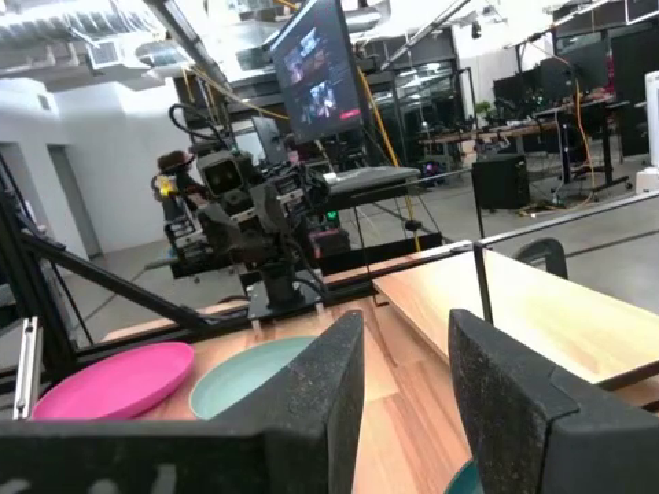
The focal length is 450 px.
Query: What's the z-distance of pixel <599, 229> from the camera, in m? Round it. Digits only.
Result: 3.2
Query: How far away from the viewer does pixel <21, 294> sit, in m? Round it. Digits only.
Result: 0.7
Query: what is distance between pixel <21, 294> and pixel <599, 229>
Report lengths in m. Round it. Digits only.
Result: 3.6
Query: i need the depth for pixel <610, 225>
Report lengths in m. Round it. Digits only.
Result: 3.3
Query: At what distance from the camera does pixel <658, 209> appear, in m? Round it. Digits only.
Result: 3.3
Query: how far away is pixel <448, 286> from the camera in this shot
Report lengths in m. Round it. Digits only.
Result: 0.6
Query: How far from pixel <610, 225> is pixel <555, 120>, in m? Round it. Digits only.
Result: 1.2
